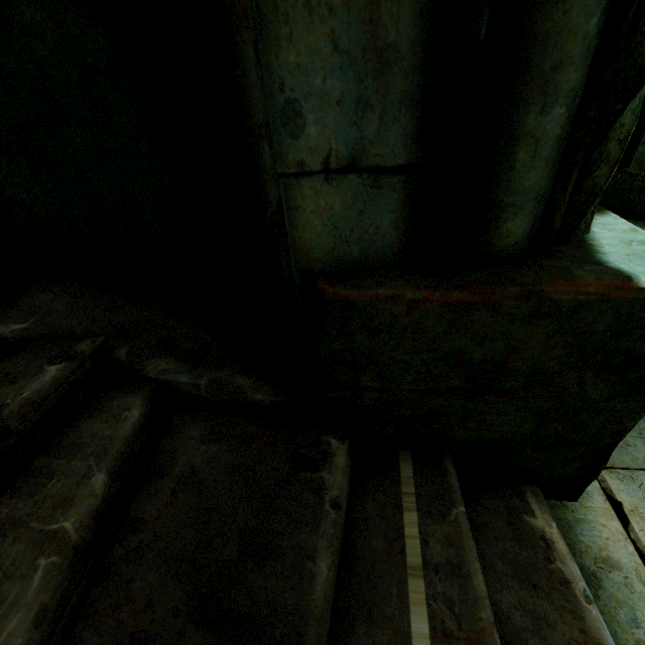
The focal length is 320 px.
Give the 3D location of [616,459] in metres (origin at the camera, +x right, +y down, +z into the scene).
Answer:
(1.31, 0.61, 1.44)

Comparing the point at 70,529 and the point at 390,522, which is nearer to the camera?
the point at 70,529

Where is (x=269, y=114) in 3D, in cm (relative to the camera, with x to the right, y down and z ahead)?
(-12, -46, 72)

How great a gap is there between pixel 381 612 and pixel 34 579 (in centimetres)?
84

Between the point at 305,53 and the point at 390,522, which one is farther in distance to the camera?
the point at 390,522

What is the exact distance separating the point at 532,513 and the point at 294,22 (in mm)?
1607

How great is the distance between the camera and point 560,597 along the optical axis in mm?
980

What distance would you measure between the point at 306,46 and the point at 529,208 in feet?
2.03

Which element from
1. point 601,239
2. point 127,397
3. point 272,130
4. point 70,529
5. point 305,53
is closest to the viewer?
point 305,53

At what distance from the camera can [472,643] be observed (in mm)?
798

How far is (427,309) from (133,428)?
0.98 meters

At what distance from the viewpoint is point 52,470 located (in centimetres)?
93

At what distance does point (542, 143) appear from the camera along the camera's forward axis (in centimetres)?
70

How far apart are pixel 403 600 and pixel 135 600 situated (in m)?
0.70

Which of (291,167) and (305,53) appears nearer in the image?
(305,53)

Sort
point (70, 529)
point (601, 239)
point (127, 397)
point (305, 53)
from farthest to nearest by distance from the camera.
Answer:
point (127, 397)
point (601, 239)
point (70, 529)
point (305, 53)

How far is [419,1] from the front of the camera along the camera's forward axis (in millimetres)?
583

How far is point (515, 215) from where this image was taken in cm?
79

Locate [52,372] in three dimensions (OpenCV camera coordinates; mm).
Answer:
(-858, 159, 1026)

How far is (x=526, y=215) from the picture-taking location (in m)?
0.80

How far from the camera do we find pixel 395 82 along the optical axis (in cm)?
66

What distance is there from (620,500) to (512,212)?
4.26 ft

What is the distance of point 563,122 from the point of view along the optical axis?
2.26ft
